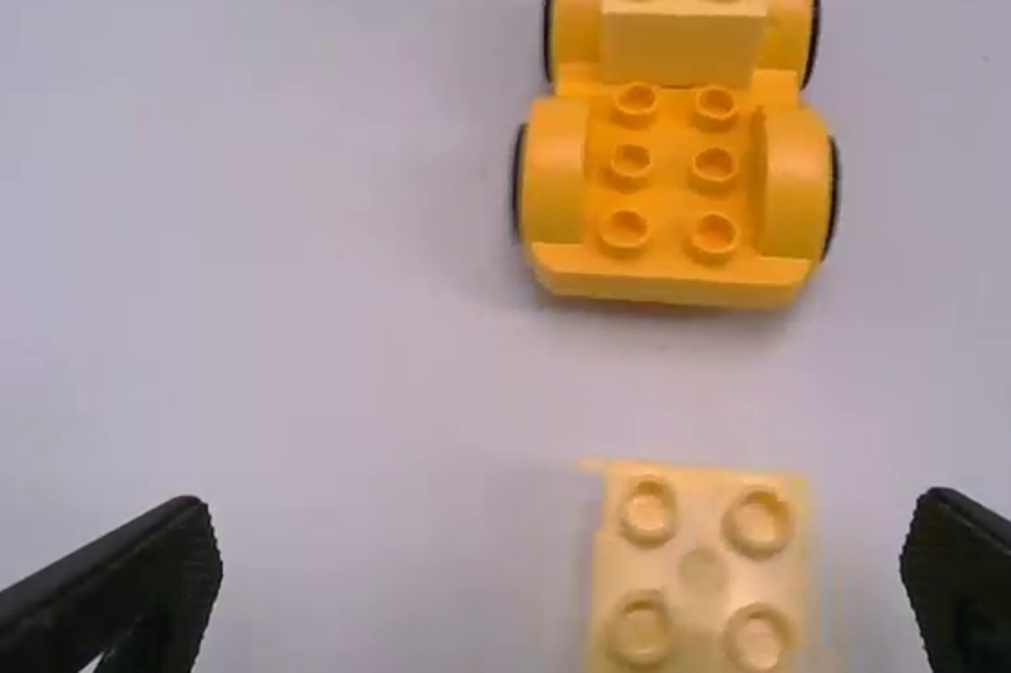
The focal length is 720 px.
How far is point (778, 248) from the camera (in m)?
0.13
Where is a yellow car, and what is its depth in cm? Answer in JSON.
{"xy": [672, 269], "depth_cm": 13.1}
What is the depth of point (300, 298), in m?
0.16
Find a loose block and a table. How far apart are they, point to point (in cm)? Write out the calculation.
Loose block: pixel (703, 575), depth ~ 10.5 cm
Table: pixel (289, 287), depth ~ 15.8 cm
Difference in the image plane ~ 9.1 cm
Depth difference = 15.8 - 10.5 = 5.3 cm
Straight-line distance = sqrt(difference in the image plane**2 + depth difference**2) = sqrt(9.1**2 + 5.3**2) = 10.5 cm
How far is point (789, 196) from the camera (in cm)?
12.6
